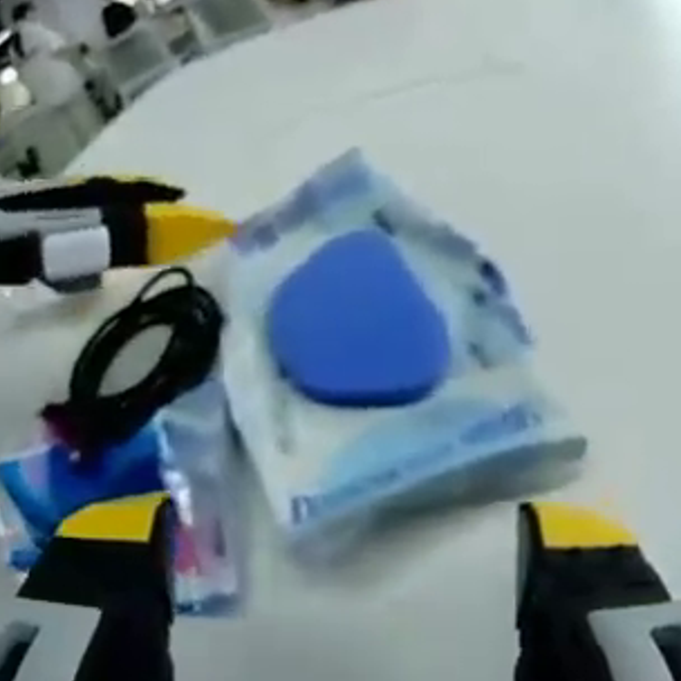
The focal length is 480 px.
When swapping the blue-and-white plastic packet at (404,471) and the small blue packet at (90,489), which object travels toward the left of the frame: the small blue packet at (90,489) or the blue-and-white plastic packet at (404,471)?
The blue-and-white plastic packet
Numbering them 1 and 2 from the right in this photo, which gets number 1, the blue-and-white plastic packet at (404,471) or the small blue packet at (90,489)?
The blue-and-white plastic packet
